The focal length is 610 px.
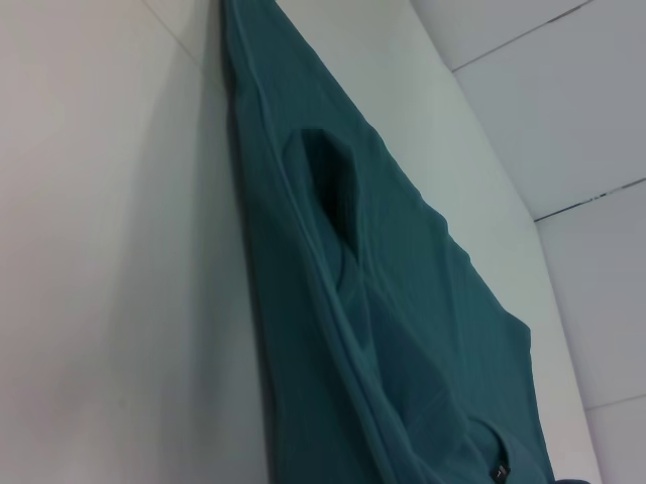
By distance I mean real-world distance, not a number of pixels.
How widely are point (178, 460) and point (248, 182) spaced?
0.130 metres

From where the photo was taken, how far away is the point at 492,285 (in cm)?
67.8

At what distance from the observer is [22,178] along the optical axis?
19.1cm

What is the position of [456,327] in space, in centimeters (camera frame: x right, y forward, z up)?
(11.4, 50.1, -6.6)

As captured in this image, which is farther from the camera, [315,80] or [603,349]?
[603,349]

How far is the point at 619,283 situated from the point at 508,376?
0.502 m

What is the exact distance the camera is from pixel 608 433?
0.888m

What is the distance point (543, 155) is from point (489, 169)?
0.535 feet

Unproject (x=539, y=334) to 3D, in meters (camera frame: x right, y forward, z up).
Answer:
(0.294, 0.818, -0.116)

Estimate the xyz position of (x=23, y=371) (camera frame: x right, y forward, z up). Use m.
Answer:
(-0.079, 0.169, -0.034)

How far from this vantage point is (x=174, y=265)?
23.6 cm

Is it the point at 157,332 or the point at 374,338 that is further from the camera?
the point at 374,338

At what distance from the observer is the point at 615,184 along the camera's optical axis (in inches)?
41.95

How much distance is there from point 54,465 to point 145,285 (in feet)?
0.229

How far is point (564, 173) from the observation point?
41.62 inches

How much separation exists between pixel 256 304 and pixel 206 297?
0.034 metres

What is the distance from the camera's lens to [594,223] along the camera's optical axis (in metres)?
1.074

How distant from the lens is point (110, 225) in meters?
0.215

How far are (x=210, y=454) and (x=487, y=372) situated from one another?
37.2 cm

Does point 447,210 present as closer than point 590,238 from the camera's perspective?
Yes

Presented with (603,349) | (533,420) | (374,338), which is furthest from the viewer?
(603,349)

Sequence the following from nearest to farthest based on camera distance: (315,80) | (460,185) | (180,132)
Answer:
(180,132)
(315,80)
(460,185)

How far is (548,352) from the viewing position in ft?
2.726
